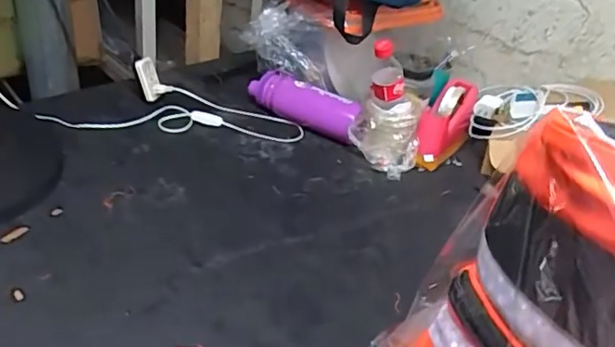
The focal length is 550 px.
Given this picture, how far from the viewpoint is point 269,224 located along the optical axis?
2.711ft

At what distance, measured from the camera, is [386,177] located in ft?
3.200

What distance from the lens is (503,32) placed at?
4.191 feet

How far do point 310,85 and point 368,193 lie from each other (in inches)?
10.20

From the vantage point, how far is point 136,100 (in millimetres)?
1042

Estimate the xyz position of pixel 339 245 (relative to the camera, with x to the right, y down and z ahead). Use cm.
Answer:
(4.8, 10.7, 82.0)

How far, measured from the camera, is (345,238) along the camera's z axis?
838 mm

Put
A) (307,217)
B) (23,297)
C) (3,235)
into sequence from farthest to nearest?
(307,217) > (3,235) > (23,297)

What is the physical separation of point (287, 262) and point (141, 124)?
41.2 cm

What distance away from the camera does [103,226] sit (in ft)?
2.530

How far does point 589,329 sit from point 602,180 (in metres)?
0.059

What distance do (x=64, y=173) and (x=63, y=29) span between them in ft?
1.789

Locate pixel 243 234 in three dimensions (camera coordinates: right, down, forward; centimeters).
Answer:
(-9.4, 8.8, 80.0)

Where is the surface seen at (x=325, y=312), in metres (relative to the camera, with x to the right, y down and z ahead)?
(0.022, 0.172, 0.683)

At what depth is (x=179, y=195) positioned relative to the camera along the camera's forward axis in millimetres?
861

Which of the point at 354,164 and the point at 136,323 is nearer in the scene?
the point at 136,323

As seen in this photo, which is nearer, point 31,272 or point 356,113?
point 31,272

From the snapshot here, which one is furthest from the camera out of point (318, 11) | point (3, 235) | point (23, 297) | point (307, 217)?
point (318, 11)

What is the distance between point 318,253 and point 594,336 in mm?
584

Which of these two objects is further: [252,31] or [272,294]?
[252,31]

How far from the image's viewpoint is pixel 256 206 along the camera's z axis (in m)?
0.849

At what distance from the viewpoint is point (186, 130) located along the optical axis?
1013mm

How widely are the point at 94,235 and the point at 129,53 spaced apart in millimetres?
1047
